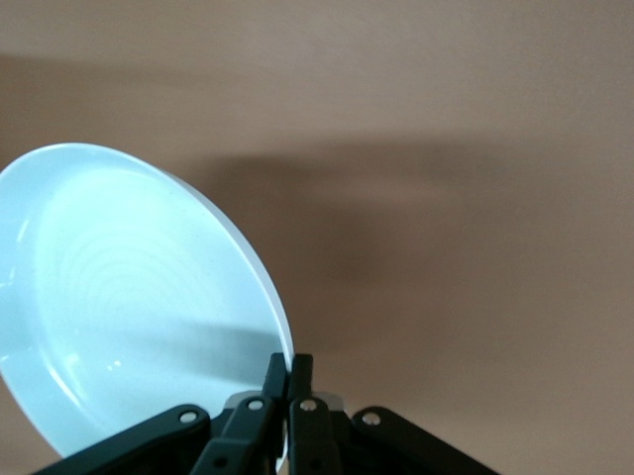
**Question:** the table at (475, 119) further from lens than the surface at (164, 317)
A. Yes
B. No
**Answer:** A

**Question:** the plate at (129, 296) further from lens than the surface at (121, 59)
A. No
B. Yes
**Answer:** A

**Question:** the surface at (79, 181) further from lens than the surface at (564, 318)
A. No
B. Yes
**Answer:** A

**Question:** the surface at (369, 129) further from lens than the surface at (492, 458)
A. No
B. Yes
**Answer:** A

**Question:** What's the as-the-crow-flies distance from the plate at (129, 296) to the surface at (564, 318)?
A. 0.065 m
B. 0.347 m
C. 0.198 m
D. 0.113 m
**Answer:** B

**Question:** Depth reading at the surface at (358, 358)?
A. 0.377 m
B. 0.128 m
C. 0.219 m
**Answer:** A

**Question:** Judging from the image, how far is the table at (475, 119) from the surface at (121, 59)?
A. 0.166 m
B. 0.282 m
C. 0.058 m
D. 0.098 m
**Answer:** B

